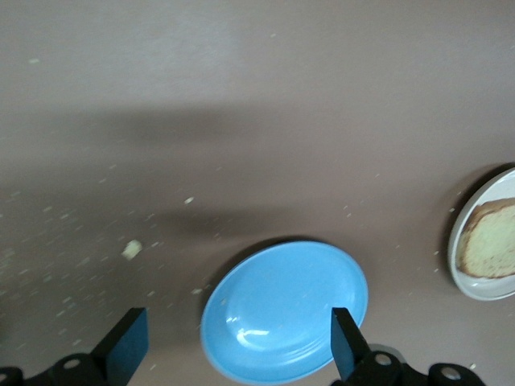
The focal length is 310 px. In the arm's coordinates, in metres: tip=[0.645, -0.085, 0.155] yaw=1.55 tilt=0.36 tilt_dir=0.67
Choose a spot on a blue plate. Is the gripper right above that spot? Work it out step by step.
Blue plate: at (265, 327)
Where the gripper would land: (210, 201)
Offset right in the image ≈ 0.053 m
Offset up in the image ≈ -0.167 m
Image right, in the arm's axes = (cos(yaw), sin(yaw)) = (cos(1.55), sin(1.55)) = (0.021, 1.000)
Image up, in the arm's axes = (-sin(yaw), cos(yaw)) = (-1.000, 0.021)
Move = offset right · image right + offset up · image up = 0.053 · (0.021, 1.000) + (-0.167) · (-1.000, 0.021) = (0.168, 0.049) m
Target = tip + move = (0.645, -0.085) + (0.168, 0.049) = (0.813, -0.036) m
Distance to move = √(0.168² + 0.049²) = 0.175 m
Lined up (within 0.02 m)? 0.175 ≥ 0.02, so no
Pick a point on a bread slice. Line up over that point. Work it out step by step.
Bread slice: at (485, 255)
Where the gripper would land: (210, 201)
Offset right in the image ≈ 0.361 m
Offset up in the image ≈ -0.113 m
Image right, in the arm's axes = (cos(yaw), sin(yaw)) = (cos(1.55), sin(1.55)) = (0.021, 1.000)
Image up, in the arm's axes = (-sin(yaw), cos(yaw)) = (-1.000, 0.021)
Move = offset right · image right + offset up · image up = 0.361 · (0.021, 1.000) + (-0.113) · (-1.000, 0.021) = (0.121, 0.359) m
Target = tip + move = (0.645, -0.085) + (0.121, 0.359) = (0.766, 0.274) m
Distance to move = √(0.121² + 0.359²) = 0.379 m
Already lined up (within 0.02 m)? 0.379 ≥ 0.02, so no
